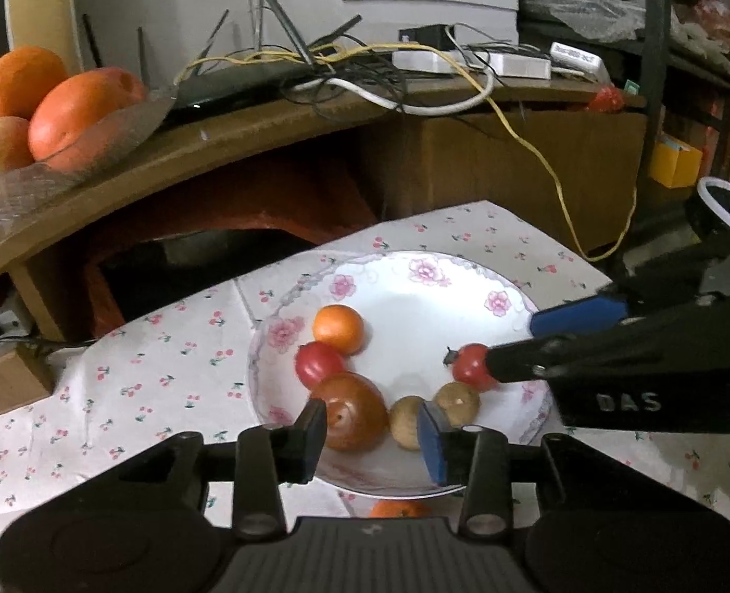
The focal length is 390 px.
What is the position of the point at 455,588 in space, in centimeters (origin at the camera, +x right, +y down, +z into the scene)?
(1.2, 4.0, 4.1)

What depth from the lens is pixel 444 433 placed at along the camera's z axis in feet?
0.363

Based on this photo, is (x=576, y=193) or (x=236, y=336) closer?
(x=236, y=336)

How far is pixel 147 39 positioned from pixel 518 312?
0.667 meters

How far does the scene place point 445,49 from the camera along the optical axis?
44.5cm

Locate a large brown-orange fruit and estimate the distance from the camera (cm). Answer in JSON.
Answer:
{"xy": [353, 412], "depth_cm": 18.2}

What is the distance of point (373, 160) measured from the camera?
502 millimetres

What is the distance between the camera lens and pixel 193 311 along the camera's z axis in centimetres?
31.2

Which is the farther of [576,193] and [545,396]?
[576,193]

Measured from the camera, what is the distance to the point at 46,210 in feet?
0.693

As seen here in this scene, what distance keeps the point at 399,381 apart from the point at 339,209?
0.288 m

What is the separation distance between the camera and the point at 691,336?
0.241 feet

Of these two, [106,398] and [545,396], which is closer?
[545,396]

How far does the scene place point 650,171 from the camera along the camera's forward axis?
0.812 m

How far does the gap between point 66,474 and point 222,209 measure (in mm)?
276

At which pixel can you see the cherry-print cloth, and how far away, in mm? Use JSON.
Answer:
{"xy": [159, 354], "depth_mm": 278}

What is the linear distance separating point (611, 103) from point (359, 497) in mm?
546

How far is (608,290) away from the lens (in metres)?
0.155

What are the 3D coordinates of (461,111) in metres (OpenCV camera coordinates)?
(0.098, -0.191, 0.359)
